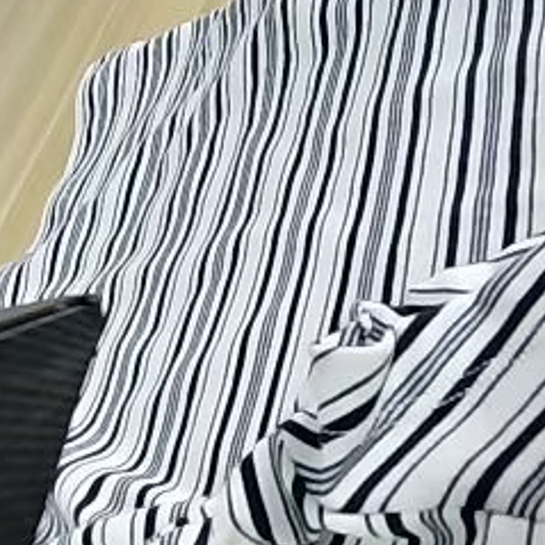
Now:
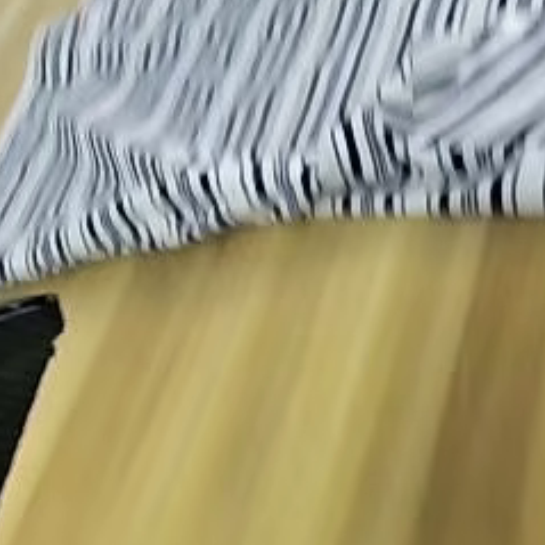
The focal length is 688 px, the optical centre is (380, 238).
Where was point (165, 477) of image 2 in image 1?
out of view
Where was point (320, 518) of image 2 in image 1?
out of view
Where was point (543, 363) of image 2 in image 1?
out of view
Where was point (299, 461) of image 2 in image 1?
out of view
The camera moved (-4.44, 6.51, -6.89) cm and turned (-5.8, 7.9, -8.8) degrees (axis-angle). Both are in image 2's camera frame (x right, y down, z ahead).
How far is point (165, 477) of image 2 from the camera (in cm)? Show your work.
Match in image 1: out of view, so can't triangulate
Depth ≈ 20.8 cm
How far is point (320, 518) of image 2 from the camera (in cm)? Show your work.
Match in image 1: out of view, so can't triangulate
Depth ≈ 18.1 cm
